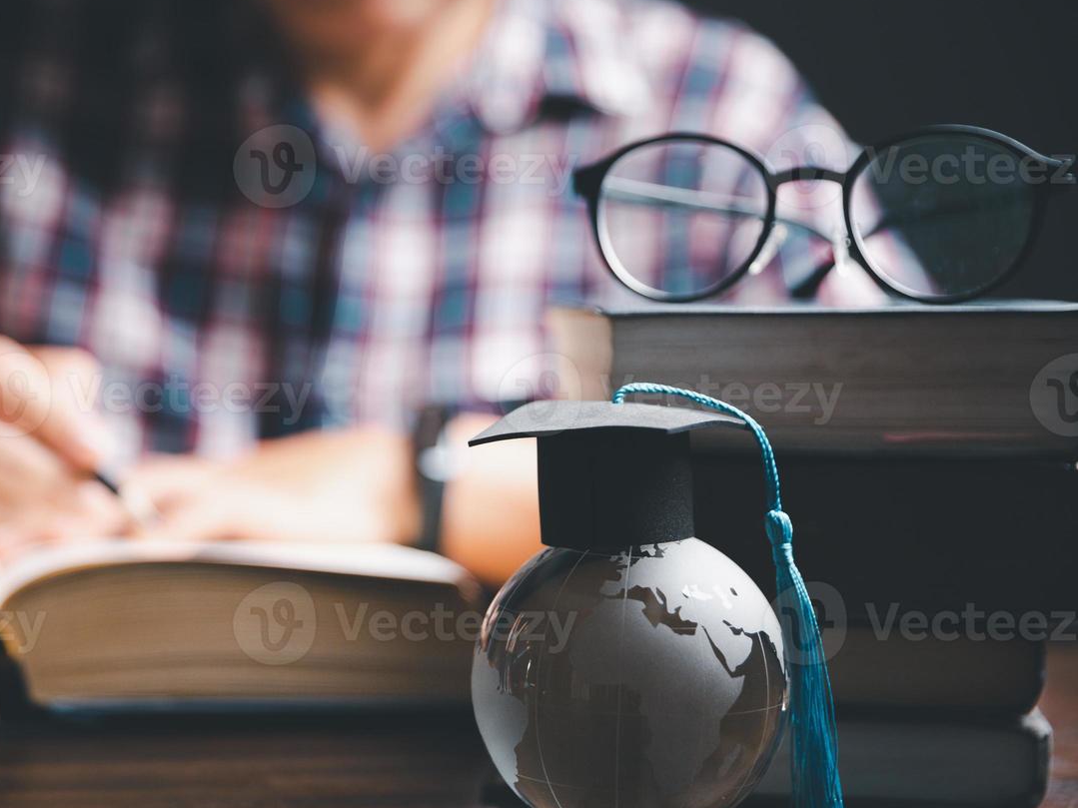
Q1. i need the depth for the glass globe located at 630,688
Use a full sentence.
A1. In camera coordinates, the glass globe located at 630,688 has a depth of 16.1 inches.

